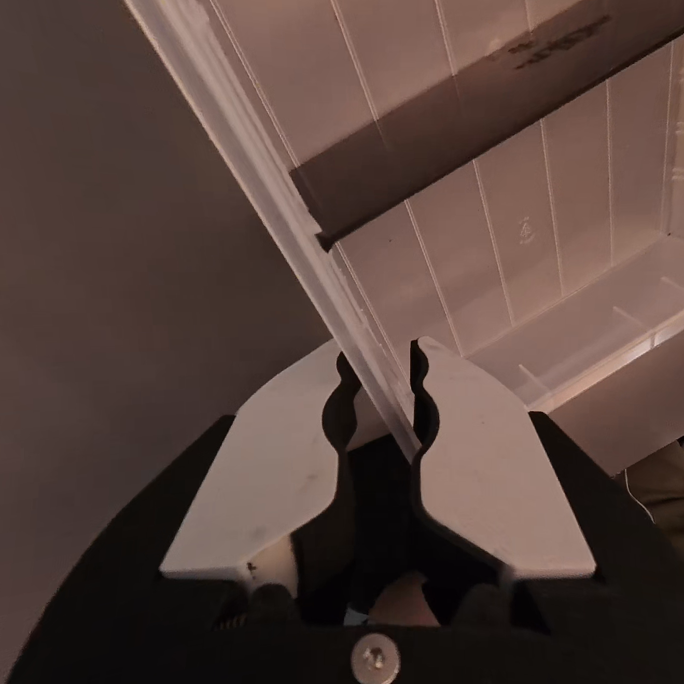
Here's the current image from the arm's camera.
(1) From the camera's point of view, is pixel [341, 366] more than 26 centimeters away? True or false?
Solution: False.
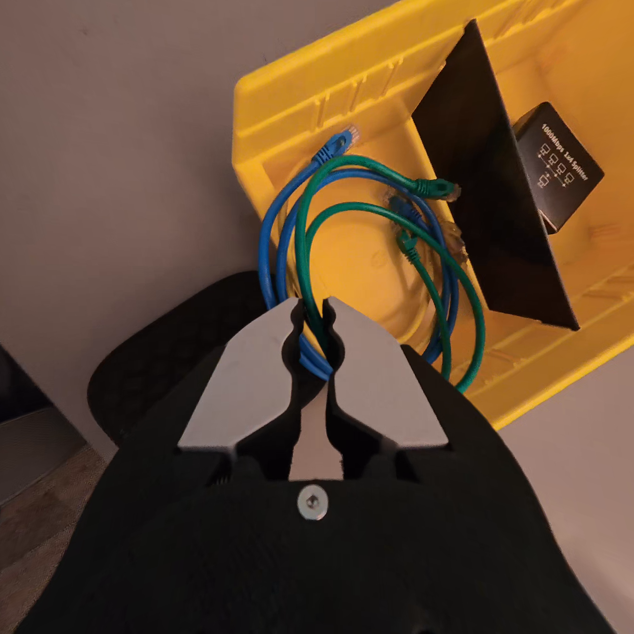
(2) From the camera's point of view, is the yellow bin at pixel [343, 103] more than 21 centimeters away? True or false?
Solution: False.
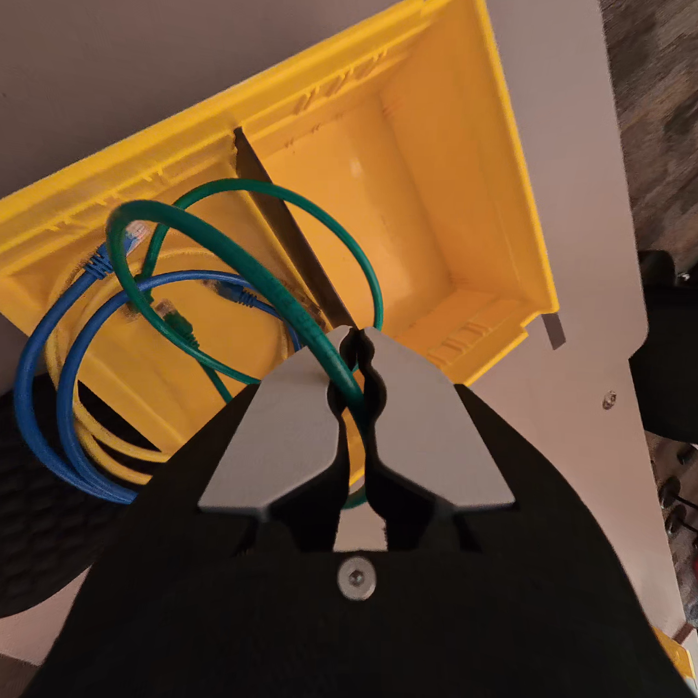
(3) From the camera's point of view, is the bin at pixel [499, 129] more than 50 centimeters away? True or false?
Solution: False.
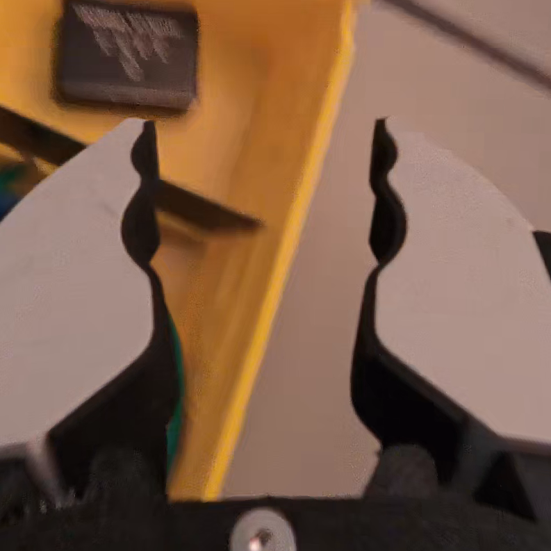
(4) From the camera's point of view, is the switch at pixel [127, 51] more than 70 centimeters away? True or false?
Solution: False.
